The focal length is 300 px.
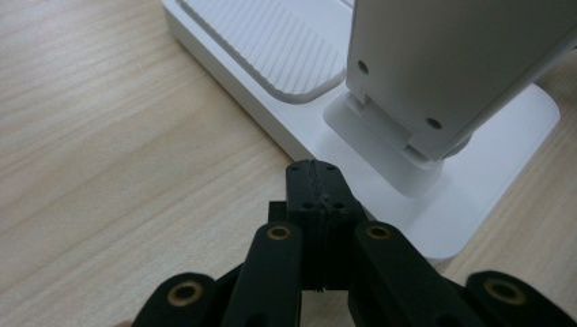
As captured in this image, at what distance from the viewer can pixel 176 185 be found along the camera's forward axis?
11.3 centimetres

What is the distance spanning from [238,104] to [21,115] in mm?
89

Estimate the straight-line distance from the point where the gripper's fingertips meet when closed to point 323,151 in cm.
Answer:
1.5

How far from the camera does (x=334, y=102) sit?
0.119 metres

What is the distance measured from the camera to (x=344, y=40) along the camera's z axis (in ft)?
0.466

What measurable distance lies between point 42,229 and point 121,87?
0.066m

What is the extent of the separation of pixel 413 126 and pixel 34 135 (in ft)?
0.469

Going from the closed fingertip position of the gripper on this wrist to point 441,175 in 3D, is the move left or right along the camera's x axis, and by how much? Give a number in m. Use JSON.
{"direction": "right", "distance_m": 0.047}

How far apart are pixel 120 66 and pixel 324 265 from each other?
0.131m

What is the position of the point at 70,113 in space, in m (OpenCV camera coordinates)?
(-0.092, -0.021, 0.123)

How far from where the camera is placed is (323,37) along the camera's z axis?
0.462 feet

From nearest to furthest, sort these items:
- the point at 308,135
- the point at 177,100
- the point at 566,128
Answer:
the point at 308,135, the point at 177,100, the point at 566,128

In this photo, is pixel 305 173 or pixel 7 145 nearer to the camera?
pixel 305 173

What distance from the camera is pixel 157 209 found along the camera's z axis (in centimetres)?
10.8

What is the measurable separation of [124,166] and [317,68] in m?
0.087

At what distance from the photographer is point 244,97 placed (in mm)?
125

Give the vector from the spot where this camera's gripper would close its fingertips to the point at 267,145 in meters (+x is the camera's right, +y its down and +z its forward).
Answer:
(-0.019, -0.015, 0.013)

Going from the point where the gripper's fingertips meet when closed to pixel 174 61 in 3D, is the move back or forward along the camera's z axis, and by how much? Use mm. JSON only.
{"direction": "forward", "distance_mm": 31}

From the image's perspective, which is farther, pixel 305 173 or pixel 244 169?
pixel 244 169

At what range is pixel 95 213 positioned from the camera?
10.4 cm

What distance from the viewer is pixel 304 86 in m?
0.117

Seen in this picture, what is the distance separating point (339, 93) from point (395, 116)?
0.132ft

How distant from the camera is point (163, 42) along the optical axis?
0.494 feet

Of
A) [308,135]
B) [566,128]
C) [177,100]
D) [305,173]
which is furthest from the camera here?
[566,128]

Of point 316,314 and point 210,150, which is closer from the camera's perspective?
point 316,314

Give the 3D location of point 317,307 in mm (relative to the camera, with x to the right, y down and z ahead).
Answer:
(9, 46, 94)

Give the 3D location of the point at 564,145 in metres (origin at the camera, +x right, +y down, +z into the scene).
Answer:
(0.139, -0.009, 0.148)
